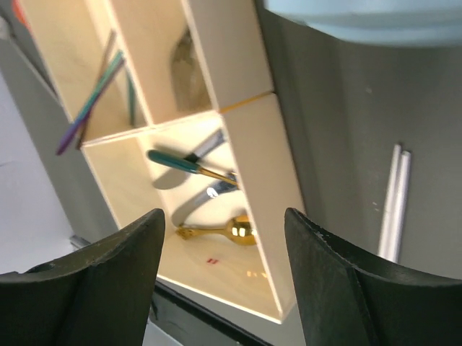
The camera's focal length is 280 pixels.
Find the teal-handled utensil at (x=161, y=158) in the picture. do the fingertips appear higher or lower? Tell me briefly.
In the picture, the fingertips appear lower than the teal-handled utensil at (x=161, y=158).

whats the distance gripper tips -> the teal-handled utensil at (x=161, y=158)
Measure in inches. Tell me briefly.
7.9 inches from the fingertips.

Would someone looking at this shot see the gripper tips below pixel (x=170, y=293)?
No.

